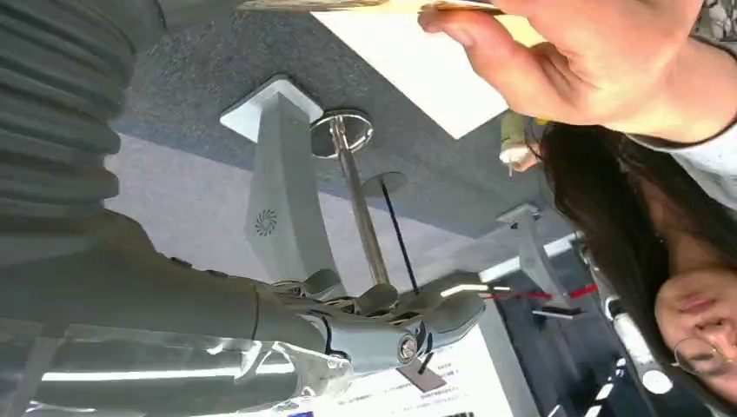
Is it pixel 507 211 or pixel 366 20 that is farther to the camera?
pixel 507 211

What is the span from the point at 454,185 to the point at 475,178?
0.546 ft

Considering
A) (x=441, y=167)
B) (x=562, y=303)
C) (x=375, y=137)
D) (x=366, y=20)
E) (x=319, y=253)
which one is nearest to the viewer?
(x=366, y=20)

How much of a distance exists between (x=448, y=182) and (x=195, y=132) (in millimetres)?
1746

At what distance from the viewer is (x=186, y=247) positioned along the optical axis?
2450mm

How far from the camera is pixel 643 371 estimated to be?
1.48 metres

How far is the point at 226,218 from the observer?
2.27 meters

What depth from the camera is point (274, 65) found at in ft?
4.45

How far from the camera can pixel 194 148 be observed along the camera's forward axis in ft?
5.37

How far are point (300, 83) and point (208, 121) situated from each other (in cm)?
40.6

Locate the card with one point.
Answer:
[383, 6]

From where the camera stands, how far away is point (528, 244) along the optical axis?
11.751 ft

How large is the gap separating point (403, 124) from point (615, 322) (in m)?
1.31

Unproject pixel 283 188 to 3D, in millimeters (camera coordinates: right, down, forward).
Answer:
(-287, -78, 1266)

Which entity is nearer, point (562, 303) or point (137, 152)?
point (137, 152)

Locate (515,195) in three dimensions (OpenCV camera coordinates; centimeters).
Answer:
(133.0, -13.8, 340.7)

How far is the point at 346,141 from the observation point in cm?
175.9

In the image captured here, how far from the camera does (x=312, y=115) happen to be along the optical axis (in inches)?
64.27
